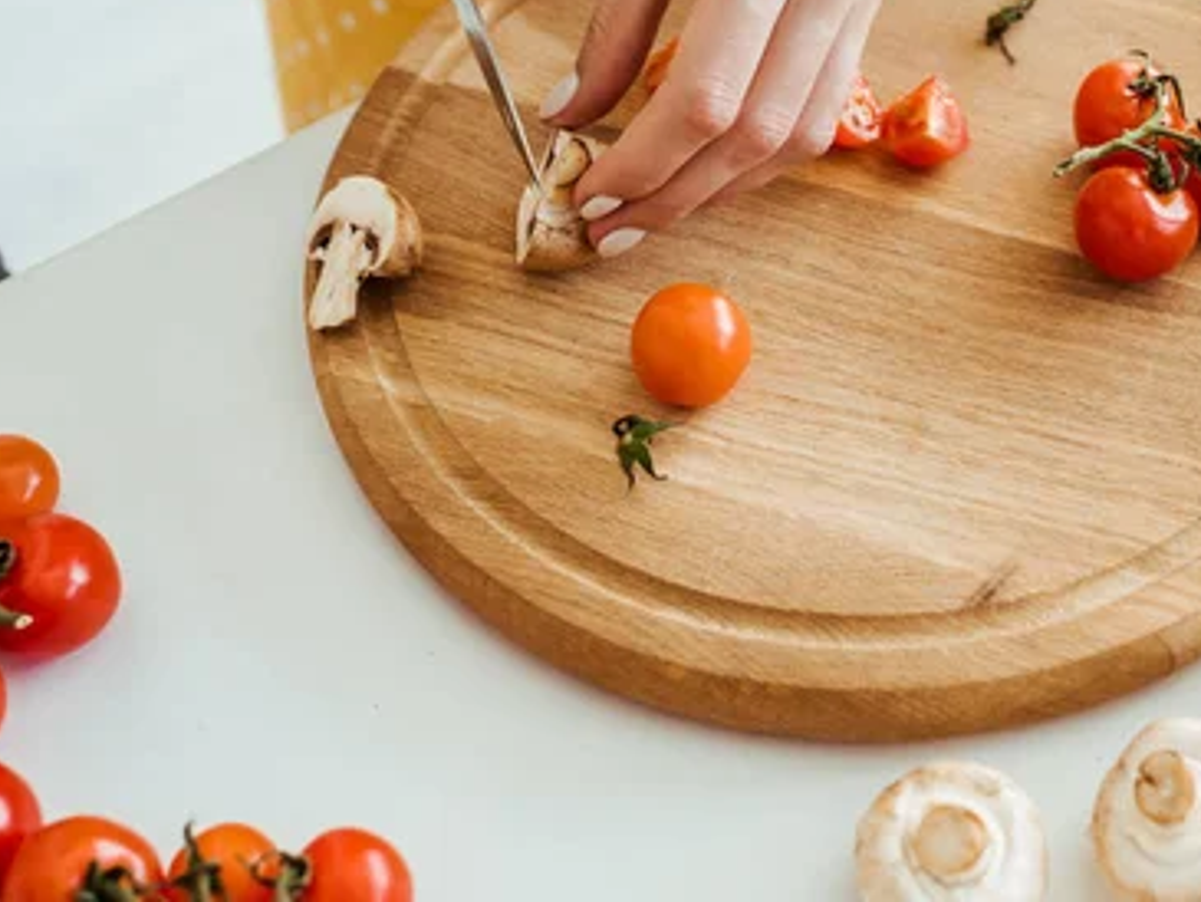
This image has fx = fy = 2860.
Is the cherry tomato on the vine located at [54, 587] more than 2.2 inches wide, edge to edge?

no

